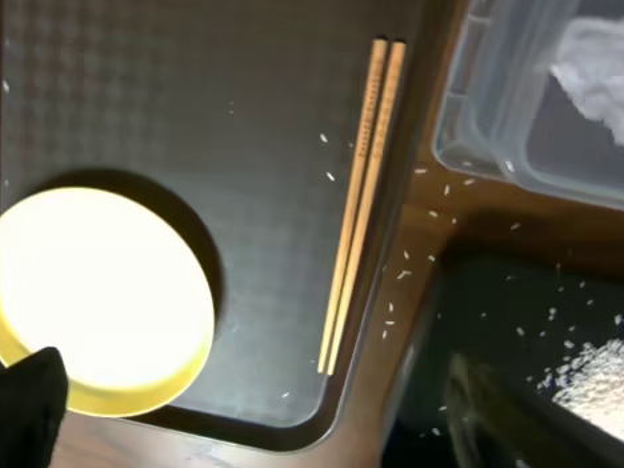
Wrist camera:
Operator: Lateral offset, tool tip to the yellow plate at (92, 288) (millimetres)?
Robot: 124 mm to the left.
Operator: if the hand moves 500 mm straight ahead, does it still fall short of the yellow plate
Write 1 for yes and 0 for no.
Robot: 0
